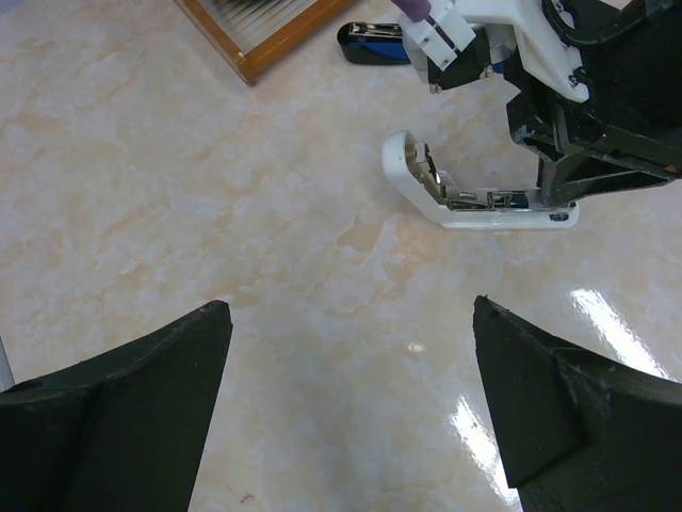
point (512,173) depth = 33.9 centimetres.
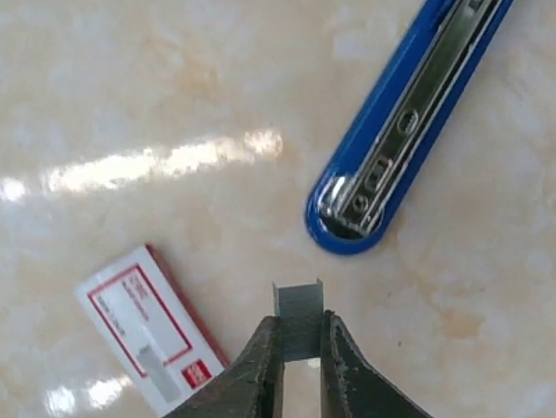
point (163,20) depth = 24.5 centimetres.
